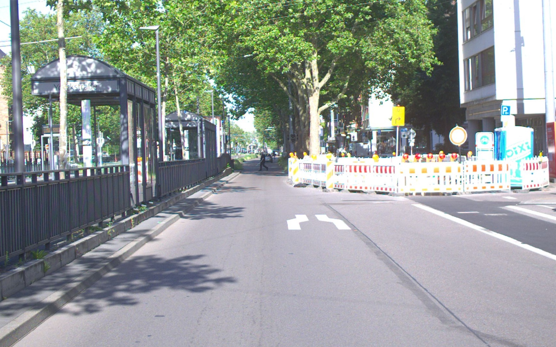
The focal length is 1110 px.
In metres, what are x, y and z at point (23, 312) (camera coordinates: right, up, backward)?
(-2.21, -1.21, -9.66)

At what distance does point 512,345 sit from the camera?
882 centimetres

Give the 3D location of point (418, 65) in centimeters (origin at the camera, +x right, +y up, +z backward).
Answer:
(906, 688, -7147)

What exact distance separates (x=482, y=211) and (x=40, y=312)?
18.5 m

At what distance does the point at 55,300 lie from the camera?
10500 millimetres

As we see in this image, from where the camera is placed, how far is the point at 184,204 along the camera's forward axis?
2798 cm

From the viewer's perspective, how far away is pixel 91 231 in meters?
16.1

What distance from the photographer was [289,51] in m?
59.9

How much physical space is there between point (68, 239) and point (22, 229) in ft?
10.6

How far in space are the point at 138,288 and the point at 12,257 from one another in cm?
166

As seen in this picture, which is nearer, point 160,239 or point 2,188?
point 2,188

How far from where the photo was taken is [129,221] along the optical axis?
18949 mm

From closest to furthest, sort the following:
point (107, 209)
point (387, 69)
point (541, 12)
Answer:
1. point (107, 209)
2. point (541, 12)
3. point (387, 69)

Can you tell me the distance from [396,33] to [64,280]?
170 feet

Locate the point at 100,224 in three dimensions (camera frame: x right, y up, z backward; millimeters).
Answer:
(-2702, -771, -16864)

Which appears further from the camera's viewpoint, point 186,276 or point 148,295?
point 186,276

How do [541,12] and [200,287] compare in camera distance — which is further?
[541,12]

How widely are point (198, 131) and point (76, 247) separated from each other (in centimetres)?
3451

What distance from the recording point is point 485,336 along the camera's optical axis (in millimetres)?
9195

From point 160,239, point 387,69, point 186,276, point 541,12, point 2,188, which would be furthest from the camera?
point 387,69

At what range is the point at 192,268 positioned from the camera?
14.3m

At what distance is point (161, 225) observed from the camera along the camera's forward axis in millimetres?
20757

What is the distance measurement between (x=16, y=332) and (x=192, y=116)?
35097mm
